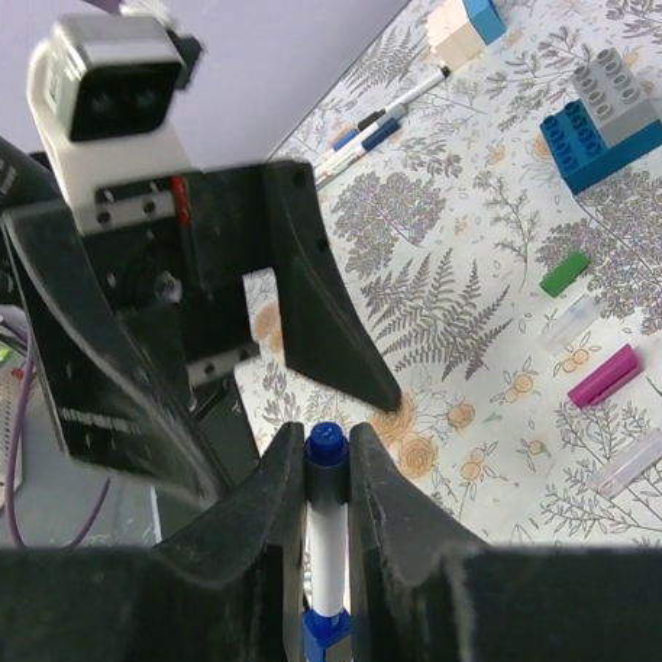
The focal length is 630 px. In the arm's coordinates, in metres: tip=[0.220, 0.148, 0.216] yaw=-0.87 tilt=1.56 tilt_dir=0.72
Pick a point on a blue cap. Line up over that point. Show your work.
Blue cap: pixel (328, 441)
Going straight down, the gripper lands at: (646, 622)
Offset right in the image ≈ 0.012 m, ignoring height (the point only appears left of the landing spot because of the viewpoint)
Offset up in the image ≈ -0.014 m, ignoring height (the point only appears above the landing spot because of the viewpoint)
Image right, in the arm's axes = (cos(yaw), sin(yaw)) = (cos(-0.87), sin(-0.87)) = (0.645, -0.764)
Image up, in the arm's axes = (-sin(yaw), cos(yaw)) = (0.764, 0.645)
Move = offset right × image right + offset up × image up = 0.012 × (0.645, -0.764) + (-0.014) × (0.764, 0.645) = (-0.003, -0.018) m
New position = tip + move = (0.220, 0.148) + (-0.003, -0.018) = (0.217, 0.130) m
Length of the move = √((-0.003)² + (-0.018)²) = 0.018 m
Lined up to begin with (within 0.02 m)? 0.018 < 0.02, so yes
